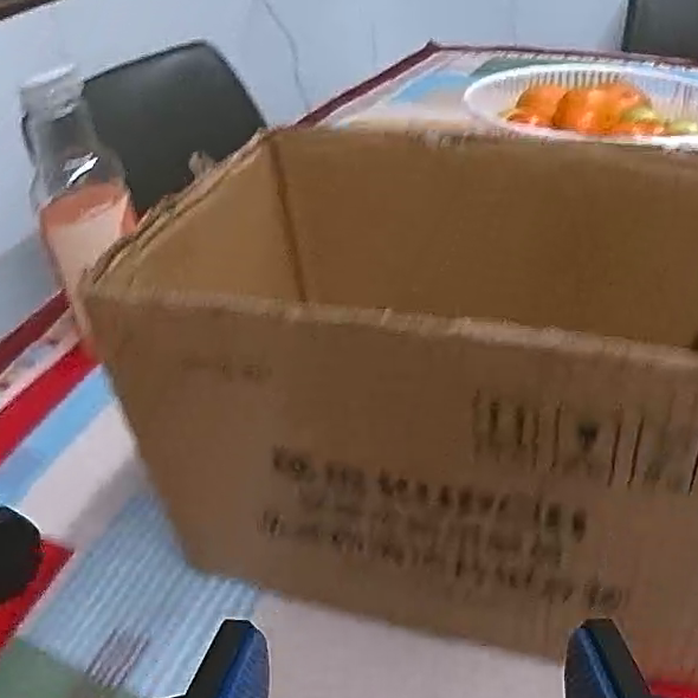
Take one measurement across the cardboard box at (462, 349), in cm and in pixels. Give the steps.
Actual span ~ 20.0 cm
Endpoints: (415, 626), (499, 136)
Span in pixels = sqrt((499 - 415)**2 + (626 - 136)**2) = 497 px
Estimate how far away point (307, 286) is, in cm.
36.5
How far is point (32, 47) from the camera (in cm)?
91.6
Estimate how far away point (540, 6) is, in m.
1.71
